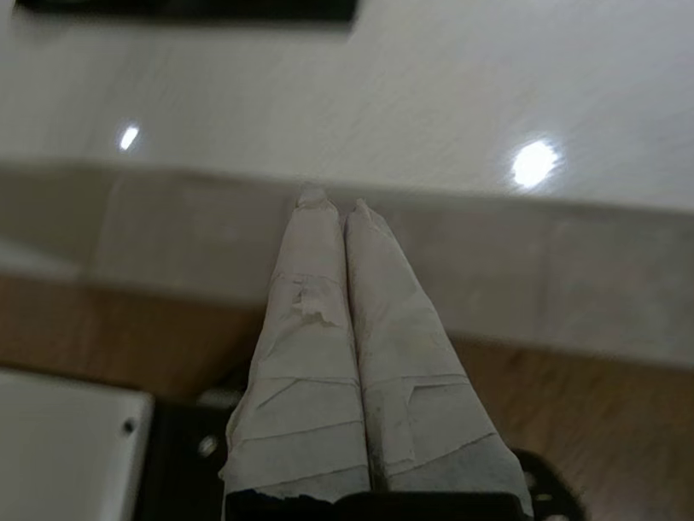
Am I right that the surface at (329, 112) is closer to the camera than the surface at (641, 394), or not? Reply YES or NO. YES
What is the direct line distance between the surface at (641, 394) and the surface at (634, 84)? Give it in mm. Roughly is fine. about 811 millimeters
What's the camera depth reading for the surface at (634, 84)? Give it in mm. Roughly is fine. about 400 millimeters
